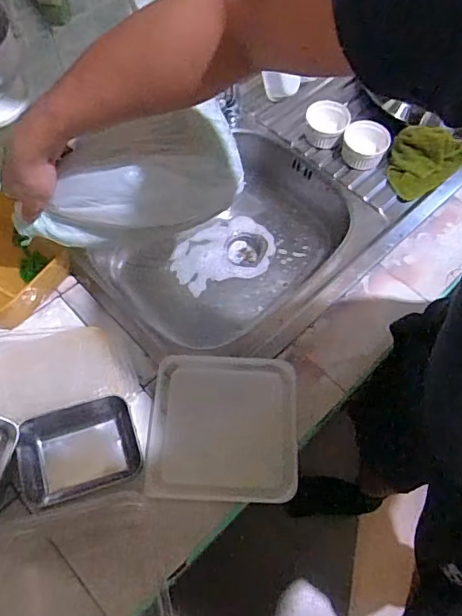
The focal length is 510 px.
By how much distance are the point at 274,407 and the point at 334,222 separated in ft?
1.283

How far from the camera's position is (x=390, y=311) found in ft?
2.467

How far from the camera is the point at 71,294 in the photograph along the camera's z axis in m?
0.758

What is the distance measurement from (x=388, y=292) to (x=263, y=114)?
1.346 feet

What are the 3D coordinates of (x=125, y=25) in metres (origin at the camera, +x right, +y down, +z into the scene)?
(-0.089, -0.239, 0.431)

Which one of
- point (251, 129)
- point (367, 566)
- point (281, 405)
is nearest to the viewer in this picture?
point (281, 405)

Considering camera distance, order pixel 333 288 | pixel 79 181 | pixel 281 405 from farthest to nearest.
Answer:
pixel 333 288 > pixel 281 405 > pixel 79 181

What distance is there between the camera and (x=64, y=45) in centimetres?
70.0

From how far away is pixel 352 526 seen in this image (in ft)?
4.603

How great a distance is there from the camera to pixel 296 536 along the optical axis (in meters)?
1.387

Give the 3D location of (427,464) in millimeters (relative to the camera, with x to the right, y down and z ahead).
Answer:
(288, 231, 741)

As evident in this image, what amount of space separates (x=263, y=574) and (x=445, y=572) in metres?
0.658

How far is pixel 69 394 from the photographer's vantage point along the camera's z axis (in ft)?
2.032

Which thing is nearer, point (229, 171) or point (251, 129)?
point (229, 171)

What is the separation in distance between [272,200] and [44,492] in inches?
25.77

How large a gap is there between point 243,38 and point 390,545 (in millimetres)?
1382

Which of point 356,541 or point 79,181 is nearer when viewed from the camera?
point 79,181

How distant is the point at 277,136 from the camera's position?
931 mm

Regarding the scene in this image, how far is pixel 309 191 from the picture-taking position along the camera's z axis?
93.0cm

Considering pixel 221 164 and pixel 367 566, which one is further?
pixel 367 566

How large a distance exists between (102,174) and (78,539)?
0.425m

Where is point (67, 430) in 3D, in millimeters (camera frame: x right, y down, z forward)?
(-203, 152, 630)

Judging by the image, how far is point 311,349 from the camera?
28.47 inches
